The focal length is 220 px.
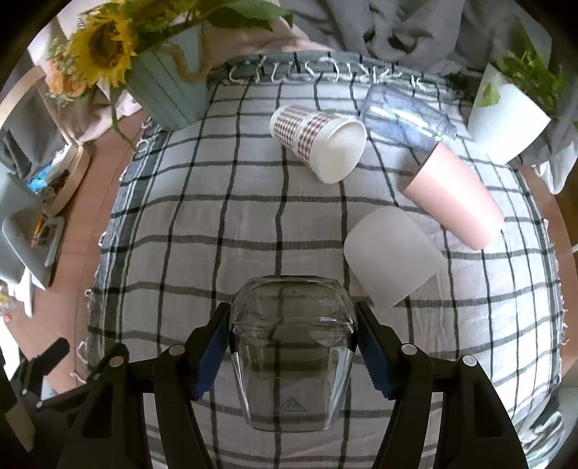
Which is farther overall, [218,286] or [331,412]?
[218,286]

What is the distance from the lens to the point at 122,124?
1.120 ft

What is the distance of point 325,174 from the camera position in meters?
0.21

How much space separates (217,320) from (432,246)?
0.15 meters

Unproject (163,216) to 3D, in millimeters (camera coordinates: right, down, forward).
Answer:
(-148, -36, 225)

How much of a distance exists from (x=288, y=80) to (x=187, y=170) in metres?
0.25

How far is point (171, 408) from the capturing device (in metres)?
0.04

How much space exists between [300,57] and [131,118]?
389 millimetres

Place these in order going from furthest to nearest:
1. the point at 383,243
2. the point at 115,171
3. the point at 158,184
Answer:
the point at 115,171, the point at 158,184, the point at 383,243

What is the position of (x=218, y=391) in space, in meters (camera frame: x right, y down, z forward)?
(-0.066, 0.128, 0.160)

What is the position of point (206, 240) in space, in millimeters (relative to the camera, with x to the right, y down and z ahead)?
(-86, -8, 212)

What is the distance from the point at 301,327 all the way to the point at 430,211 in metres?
0.18

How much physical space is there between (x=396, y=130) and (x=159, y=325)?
1.187 feet

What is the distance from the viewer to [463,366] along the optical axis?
0.06m

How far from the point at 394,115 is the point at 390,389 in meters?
0.28

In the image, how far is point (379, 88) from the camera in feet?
0.68

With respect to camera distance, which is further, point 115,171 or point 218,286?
point 115,171

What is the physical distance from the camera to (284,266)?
20.0 centimetres

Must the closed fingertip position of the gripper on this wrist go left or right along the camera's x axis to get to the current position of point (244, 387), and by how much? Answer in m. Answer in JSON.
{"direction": "left", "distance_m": 0.024}

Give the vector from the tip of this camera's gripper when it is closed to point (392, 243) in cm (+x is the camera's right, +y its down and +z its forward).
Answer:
(6.7, -4.0, 1.1)

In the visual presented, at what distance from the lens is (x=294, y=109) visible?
8.16 inches

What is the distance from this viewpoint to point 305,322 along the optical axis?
9.3cm

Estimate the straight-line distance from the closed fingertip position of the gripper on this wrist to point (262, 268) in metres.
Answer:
0.08

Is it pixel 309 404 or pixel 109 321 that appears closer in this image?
pixel 309 404

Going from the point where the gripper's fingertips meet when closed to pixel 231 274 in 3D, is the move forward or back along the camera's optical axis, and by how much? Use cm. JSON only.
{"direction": "forward", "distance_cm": 7.0}

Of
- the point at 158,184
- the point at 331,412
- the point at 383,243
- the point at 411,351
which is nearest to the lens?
the point at 411,351

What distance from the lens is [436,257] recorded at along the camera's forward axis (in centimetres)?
13.1
